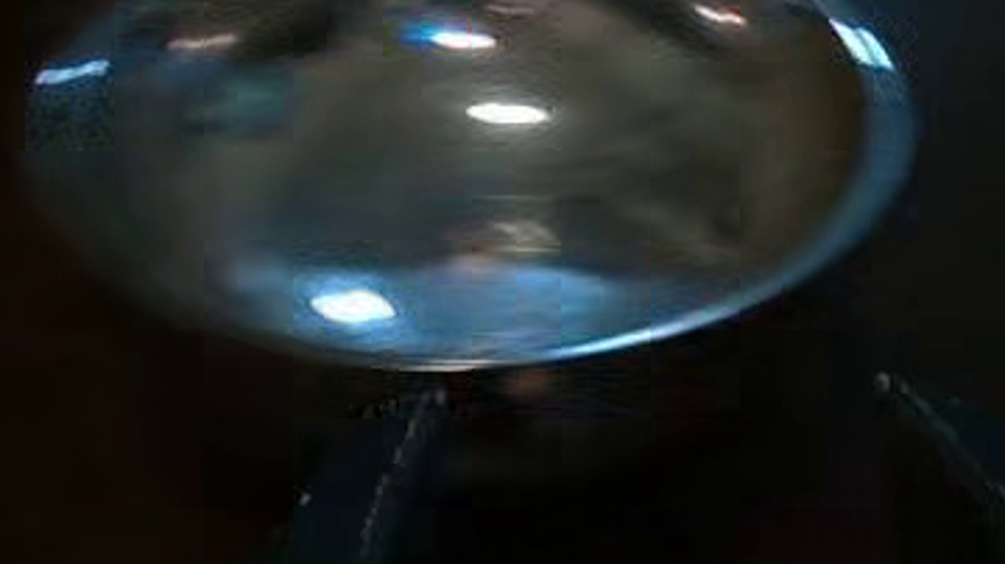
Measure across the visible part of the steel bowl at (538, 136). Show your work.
Real span ≈ 16.0 cm
Opposite edges: (26, 136), (911, 136)
Apparent span = 911 - 26 = 885 px
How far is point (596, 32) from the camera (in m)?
0.270
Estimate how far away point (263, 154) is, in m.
0.247
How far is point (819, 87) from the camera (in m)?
0.241
